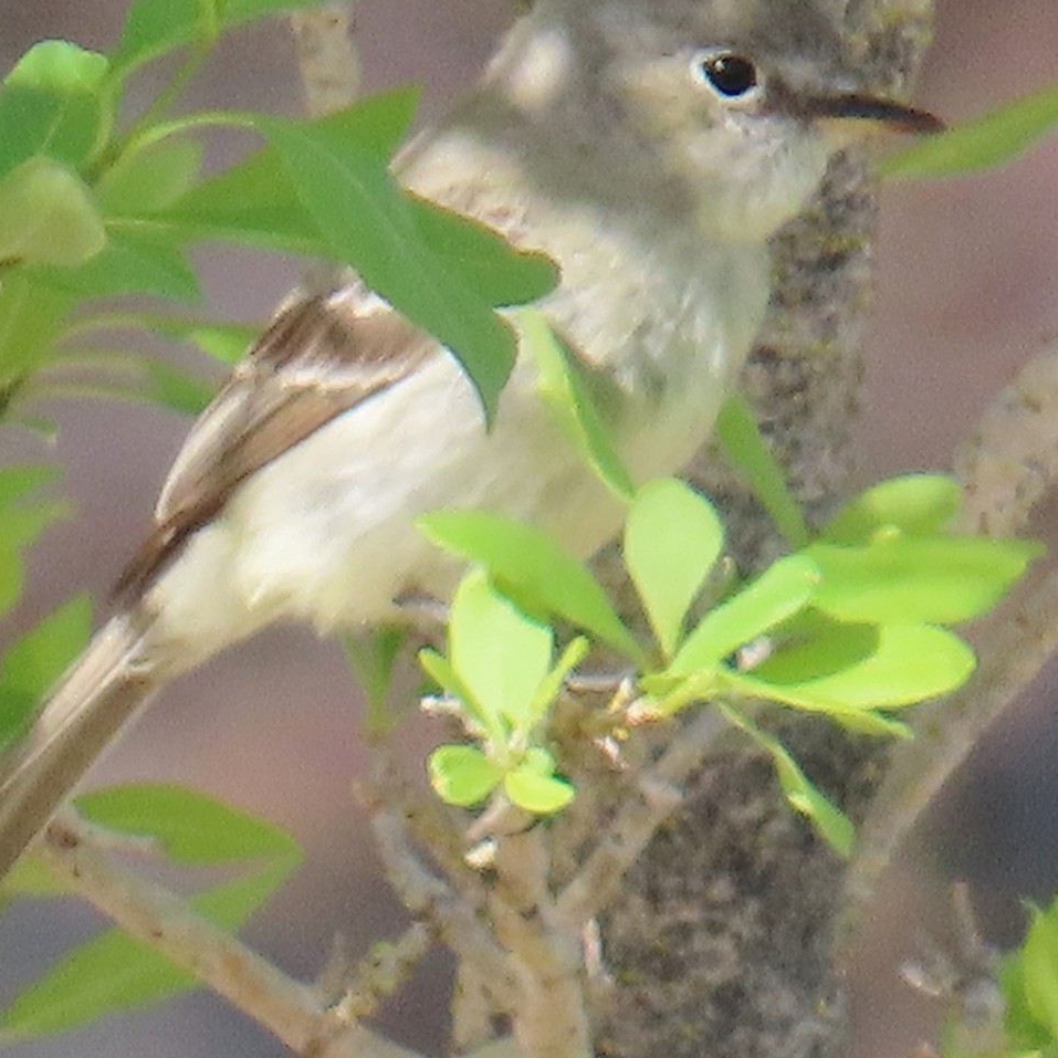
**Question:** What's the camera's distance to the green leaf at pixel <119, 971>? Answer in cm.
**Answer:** The depth is 35.4 centimetres.

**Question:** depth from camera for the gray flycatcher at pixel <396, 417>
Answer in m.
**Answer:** Roughly 0.374 metres from the viewpoint.

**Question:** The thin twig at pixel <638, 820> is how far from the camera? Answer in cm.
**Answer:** It's about 31.4 centimetres away.

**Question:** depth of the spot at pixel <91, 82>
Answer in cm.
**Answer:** 28.1 centimetres or so.

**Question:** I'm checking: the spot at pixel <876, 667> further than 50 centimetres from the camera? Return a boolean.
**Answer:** false

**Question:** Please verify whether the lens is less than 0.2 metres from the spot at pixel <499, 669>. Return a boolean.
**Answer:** false

